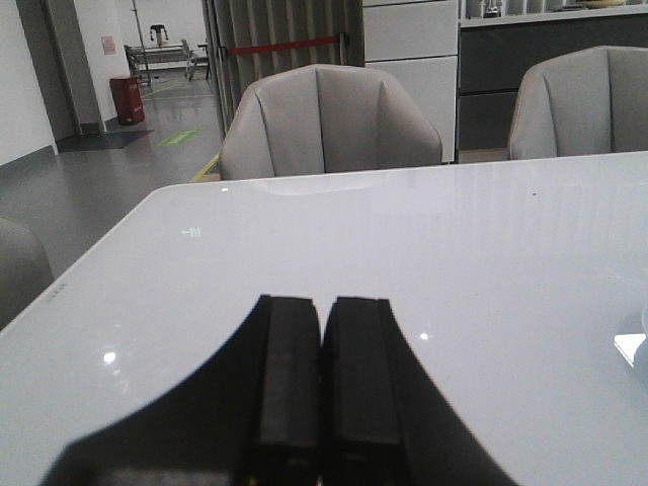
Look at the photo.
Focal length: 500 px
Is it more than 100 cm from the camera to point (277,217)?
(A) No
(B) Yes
(A) No

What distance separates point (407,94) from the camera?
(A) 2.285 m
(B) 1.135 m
(B) 1.135 m

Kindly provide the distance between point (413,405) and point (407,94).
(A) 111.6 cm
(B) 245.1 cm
(A) 111.6 cm

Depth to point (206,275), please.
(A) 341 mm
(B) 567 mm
(B) 567 mm

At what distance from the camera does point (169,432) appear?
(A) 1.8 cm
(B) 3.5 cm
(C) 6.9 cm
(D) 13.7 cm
(C) 6.9 cm

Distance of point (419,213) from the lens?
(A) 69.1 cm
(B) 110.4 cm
(A) 69.1 cm

